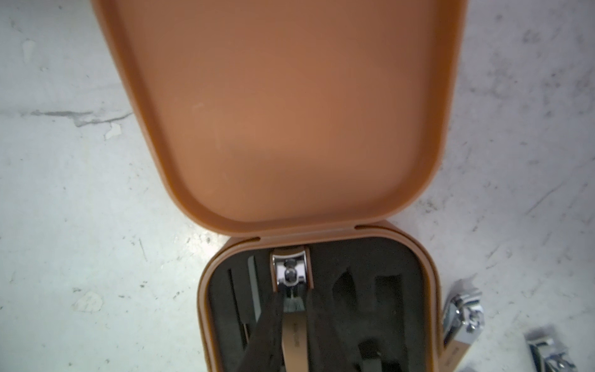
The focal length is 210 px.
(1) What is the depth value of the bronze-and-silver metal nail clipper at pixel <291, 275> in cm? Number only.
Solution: 8.6
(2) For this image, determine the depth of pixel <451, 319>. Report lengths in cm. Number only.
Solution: 10.7
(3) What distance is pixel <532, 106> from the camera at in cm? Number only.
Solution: 9.2
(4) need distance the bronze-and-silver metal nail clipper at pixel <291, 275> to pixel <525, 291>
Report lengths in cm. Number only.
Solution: 11.5
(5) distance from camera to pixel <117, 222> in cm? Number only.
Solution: 10.1
